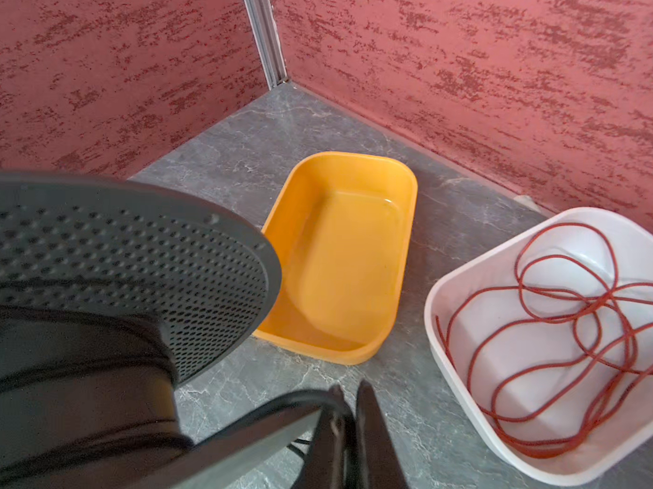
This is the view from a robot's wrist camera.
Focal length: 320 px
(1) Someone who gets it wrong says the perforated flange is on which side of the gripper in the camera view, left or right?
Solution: right
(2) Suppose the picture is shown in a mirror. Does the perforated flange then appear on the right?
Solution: yes
